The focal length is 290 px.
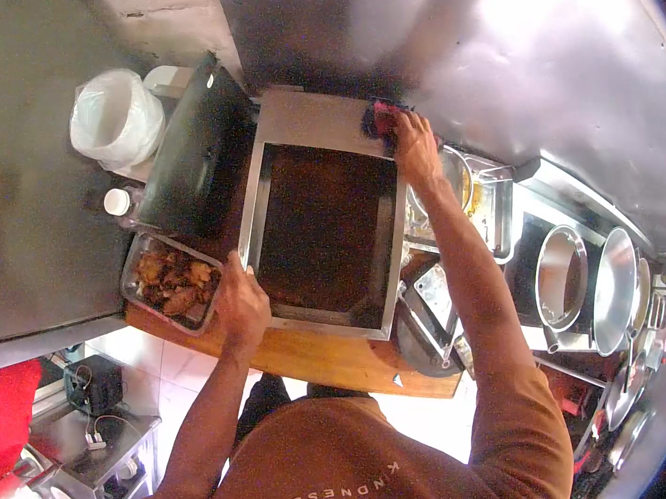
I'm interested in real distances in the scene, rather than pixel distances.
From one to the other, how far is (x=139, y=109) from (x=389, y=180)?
0.535 meters

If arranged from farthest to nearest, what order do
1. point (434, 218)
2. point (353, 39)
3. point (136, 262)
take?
1. point (136, 262)
2. point (353, 39)
3. point (434, 218)

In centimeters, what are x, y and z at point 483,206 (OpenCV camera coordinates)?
(40.5, -10.7, 68.5)

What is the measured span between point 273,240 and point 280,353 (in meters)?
0.271

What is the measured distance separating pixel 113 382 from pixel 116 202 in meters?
1.358

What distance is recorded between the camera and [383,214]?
0.658 m

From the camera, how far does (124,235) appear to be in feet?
1.729

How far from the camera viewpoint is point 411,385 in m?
0.663

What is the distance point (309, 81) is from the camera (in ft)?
1.610

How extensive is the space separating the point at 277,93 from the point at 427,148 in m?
0.292

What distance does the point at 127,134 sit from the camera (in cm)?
30.4

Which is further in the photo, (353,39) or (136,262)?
(136,262)

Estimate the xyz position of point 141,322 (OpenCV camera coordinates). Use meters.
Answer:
(-0.463, 0.190, 0.582)

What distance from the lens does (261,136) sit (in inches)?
19.09

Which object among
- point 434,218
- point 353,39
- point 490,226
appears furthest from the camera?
point 490,226

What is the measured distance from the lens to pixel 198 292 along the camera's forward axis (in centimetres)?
59.7

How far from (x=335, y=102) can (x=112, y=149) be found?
0.405m

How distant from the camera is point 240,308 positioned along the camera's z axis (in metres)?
0.422

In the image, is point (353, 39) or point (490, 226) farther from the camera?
point (490, 226)

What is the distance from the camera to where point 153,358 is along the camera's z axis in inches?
49.17

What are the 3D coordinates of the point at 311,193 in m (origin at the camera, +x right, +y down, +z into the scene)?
(-0.048, -0.126, 0.646)

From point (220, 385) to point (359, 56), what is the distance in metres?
0.666

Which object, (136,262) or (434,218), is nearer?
(434,218)
